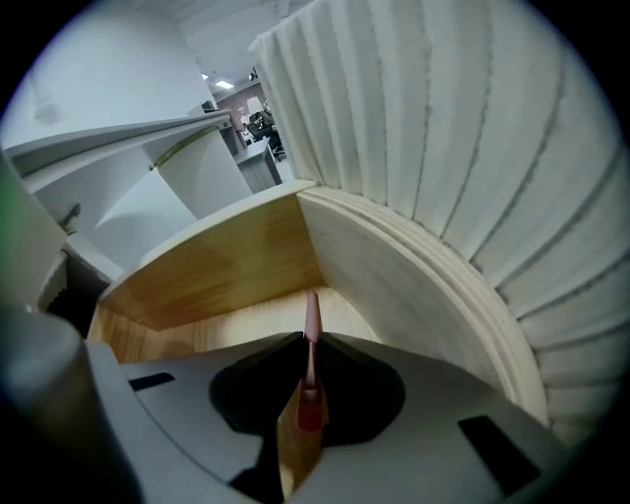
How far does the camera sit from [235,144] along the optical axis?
1.322m

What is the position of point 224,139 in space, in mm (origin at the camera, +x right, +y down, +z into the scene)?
(-844, -1155, 1094)

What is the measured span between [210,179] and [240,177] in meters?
0.160

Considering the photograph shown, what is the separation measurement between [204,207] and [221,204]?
0.073 metres

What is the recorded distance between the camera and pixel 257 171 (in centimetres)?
121.0

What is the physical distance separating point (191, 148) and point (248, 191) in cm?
31.8

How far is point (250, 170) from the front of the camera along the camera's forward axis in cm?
118.9

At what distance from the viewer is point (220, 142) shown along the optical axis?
433 mm

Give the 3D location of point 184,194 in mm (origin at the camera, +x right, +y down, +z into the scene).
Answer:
(-489, -246, 443)

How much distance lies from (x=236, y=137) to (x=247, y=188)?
1.385 m

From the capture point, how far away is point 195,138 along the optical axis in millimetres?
326

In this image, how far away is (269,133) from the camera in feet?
8.325

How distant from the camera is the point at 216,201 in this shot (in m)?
0.510

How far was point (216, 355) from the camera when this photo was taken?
0.202 feet

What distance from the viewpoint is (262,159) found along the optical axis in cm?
114.5

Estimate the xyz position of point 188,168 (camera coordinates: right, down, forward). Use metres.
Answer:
(-0.429, -0.311, 0.383)
